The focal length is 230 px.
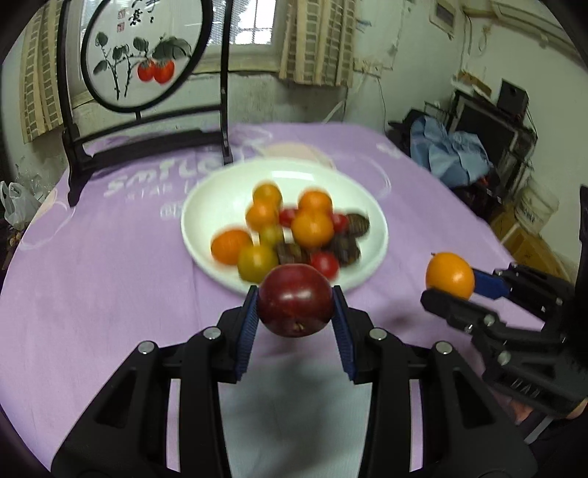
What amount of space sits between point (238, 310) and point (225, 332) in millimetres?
16

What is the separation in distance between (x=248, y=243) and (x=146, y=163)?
33.1 cm

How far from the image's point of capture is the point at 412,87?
3.377ft

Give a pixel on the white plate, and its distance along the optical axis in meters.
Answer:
(206, 206), 0.279 meters

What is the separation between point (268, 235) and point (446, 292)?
0.583 ft

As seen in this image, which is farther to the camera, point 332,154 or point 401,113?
point 401,113

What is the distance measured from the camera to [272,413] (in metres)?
0.138

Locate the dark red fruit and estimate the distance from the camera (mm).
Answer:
(295, 300), 96 mm

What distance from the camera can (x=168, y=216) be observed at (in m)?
0.276

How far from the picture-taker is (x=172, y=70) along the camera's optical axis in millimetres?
255

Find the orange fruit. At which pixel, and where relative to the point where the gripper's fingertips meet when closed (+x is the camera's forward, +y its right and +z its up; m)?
(449,275), offset (-0.016, 0.097, 0.009)

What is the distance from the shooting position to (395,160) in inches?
18.22

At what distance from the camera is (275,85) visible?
0.879 meters

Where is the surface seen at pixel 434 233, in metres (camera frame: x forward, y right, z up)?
(0.308, 0.222, 0.000)

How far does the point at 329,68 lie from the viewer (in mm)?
749

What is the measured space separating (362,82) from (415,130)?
0.379 meters

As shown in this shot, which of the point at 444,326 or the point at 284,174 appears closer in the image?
the point at 444,326

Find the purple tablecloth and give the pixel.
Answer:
(92, 279)

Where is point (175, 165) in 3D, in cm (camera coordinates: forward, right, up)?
(37.0, -22.2, 12.8)

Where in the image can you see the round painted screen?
(142, 55)

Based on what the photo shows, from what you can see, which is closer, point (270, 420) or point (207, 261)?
point (270, 420)

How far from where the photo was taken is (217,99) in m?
0.843
